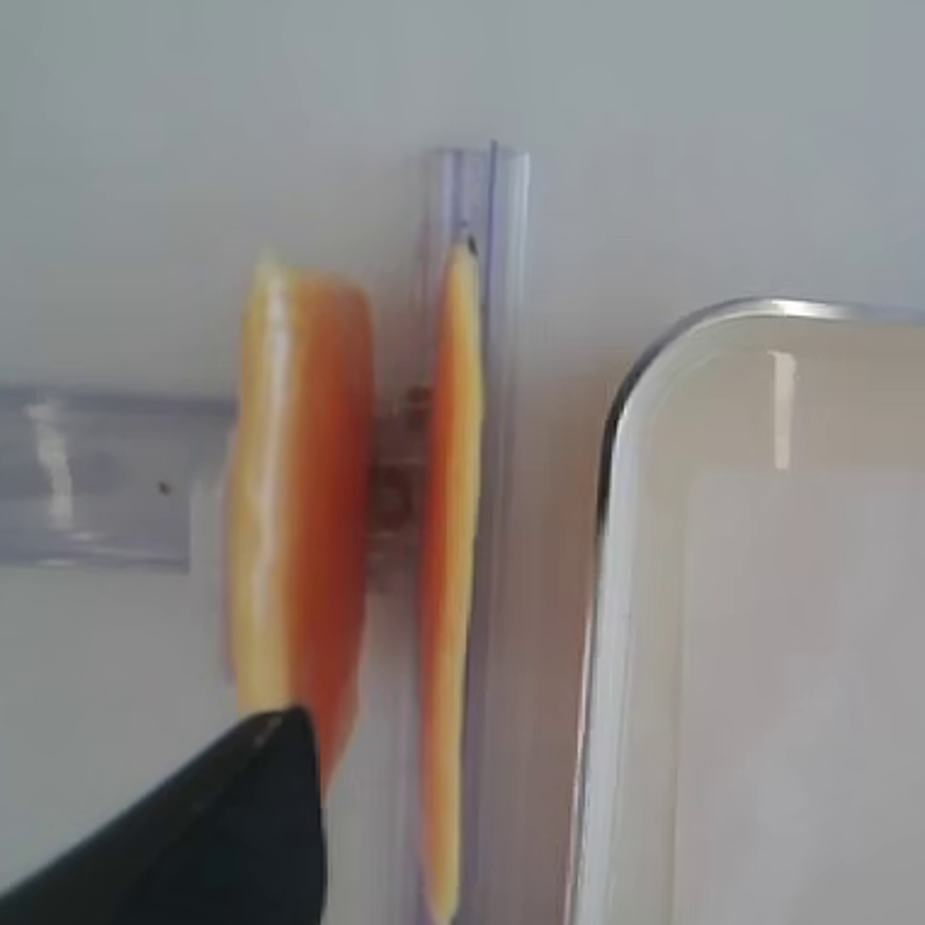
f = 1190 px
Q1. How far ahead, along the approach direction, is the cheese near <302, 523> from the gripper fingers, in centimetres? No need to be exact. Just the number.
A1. 3

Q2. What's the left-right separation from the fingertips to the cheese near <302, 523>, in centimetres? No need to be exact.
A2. left 4

